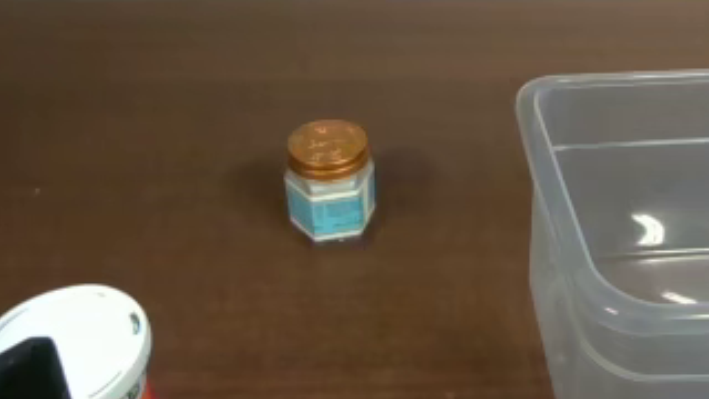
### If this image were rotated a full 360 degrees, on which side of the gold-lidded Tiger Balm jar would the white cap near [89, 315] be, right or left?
left

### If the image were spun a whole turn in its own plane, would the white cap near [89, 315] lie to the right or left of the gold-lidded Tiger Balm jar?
left

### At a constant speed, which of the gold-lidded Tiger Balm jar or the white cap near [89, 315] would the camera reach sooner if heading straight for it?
the white cap

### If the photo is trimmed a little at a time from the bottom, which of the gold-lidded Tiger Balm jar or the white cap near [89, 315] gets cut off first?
the white cap

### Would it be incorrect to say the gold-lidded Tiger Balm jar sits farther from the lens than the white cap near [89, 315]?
no

